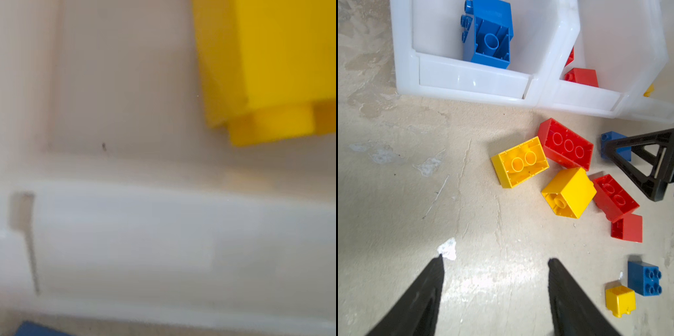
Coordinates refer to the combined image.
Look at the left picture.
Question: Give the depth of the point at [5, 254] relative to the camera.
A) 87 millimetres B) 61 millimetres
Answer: B

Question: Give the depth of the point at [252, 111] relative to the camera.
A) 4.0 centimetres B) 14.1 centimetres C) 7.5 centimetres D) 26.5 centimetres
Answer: C

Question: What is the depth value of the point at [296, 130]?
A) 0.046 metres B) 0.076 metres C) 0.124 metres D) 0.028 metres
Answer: B

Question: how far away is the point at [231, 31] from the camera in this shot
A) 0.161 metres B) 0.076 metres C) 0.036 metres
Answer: B

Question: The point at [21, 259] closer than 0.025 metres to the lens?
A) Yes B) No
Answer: B

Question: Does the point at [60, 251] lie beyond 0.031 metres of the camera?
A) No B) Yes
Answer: B

